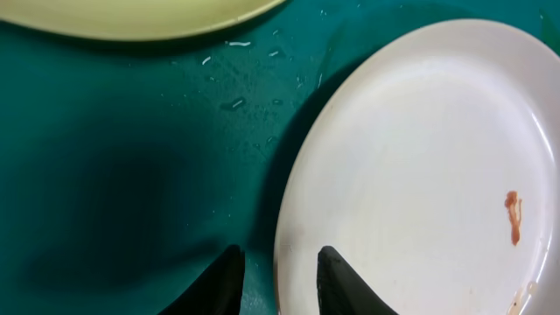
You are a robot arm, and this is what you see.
Which one's further back, point (x=535, y=101) or point (x=222, y=240)?
=> Probably point (x=535, y=101).
Which one's further back, point (x=75, y=171) or point (x=534, y=199)?
=> Probably point (x=534, y=199).
Which one's further back, point (x=358, y=103) or point (x=162, y=24)?
=> Probably point (x=358, y=103).
Estimate the real-world distance between point (x=535, y=101) and point (x=162, y=24). Roughly is fine.
=> I get 169 millimeters.
Point (x=381, y=269) is how far from the camera? Roughly is fine.
=> Somewhere near 129 millimeters.
